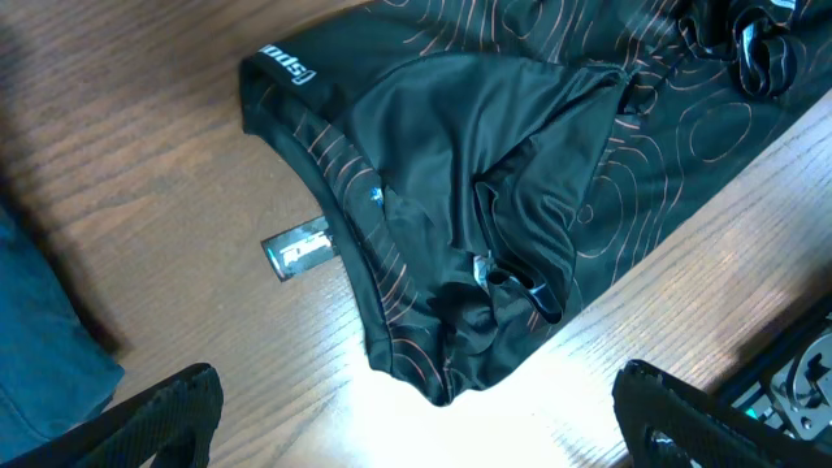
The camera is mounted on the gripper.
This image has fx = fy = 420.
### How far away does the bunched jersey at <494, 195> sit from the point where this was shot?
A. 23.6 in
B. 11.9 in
B.

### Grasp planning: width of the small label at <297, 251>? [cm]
2.9 cm

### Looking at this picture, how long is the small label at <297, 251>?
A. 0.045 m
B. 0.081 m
A.

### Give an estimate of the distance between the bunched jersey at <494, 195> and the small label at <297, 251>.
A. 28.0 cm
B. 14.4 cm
B.

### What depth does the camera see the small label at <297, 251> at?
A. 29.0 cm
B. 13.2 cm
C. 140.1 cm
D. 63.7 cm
A.

